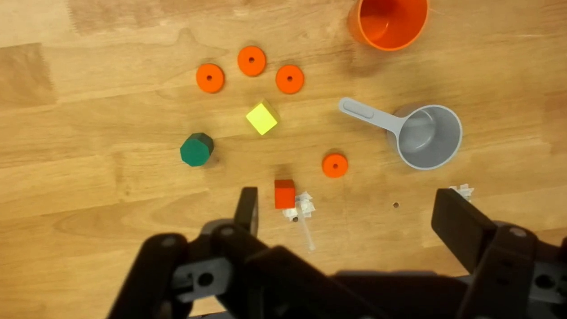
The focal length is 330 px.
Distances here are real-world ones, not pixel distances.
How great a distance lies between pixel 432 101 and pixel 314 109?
0.169 metres

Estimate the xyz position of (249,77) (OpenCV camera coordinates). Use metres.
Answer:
(-0.046, -0.111, 0.445)

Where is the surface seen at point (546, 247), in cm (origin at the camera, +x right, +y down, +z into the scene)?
(9.0, 3.0, 11.3)

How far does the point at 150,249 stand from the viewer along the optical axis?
0.103 meters

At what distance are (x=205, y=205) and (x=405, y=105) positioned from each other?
1.069ft

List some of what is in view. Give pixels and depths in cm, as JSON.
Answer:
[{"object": "red cube", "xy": [285, 196], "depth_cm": 46.2}, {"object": "yellow cube", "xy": [263, 118], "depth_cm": 43.4}, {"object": "green block", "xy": [196, 150], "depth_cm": 43.2}]

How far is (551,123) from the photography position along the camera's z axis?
1.614ft

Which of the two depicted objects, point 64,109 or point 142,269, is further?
point 64,109

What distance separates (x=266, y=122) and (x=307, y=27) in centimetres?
13.5

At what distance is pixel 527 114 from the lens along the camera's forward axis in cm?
48.5

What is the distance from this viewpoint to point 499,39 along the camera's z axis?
17.76 inches

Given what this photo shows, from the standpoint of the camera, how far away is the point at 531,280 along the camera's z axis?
0.281ft

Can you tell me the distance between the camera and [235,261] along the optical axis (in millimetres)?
101

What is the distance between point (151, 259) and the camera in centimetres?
9.8

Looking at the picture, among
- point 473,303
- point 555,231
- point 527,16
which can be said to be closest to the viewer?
point 473,303

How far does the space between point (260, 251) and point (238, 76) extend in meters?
0.377

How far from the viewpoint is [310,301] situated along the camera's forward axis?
0.250ft

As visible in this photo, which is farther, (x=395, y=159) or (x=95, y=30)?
(x=395, y=159)
